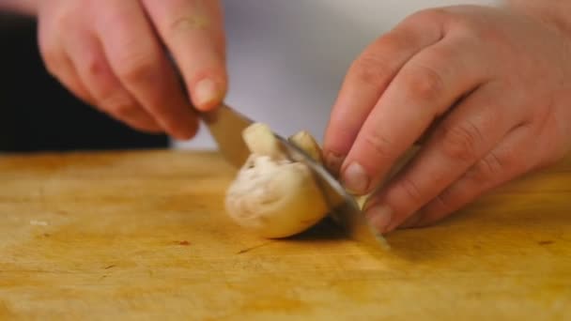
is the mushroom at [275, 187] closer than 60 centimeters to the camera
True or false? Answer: true
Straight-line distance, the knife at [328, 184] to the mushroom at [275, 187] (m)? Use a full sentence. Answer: A string stretched from the knife at [328, 184] to the mushroom at [275, 187] would measure 0.025 meters.
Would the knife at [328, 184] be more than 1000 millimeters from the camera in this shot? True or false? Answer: false
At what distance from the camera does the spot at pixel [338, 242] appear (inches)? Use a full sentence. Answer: From the viewpoint of this photo, the spot at pixel [338, 242] is 17.5 inches away.
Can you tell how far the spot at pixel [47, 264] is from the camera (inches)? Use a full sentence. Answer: From where the picture was taken, the spot at pixel [47, 264] is about 17.0 inches away.
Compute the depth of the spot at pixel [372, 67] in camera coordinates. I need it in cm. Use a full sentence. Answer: The spot at pixel [372, 67] is at a depth of 44.1 centimeters.
